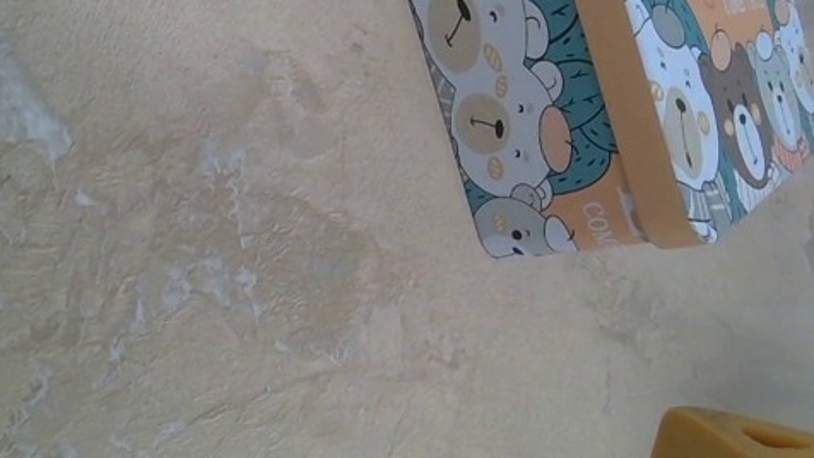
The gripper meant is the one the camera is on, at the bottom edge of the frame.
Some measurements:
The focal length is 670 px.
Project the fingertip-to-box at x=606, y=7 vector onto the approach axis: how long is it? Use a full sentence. The remaining forward travel before the fingers are even with the box at x=606, y=7 is 12.5cm.
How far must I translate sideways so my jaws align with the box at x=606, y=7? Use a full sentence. To be in line with the box at x=606, y=7, the fingertips should slide 7.9cm to the right.
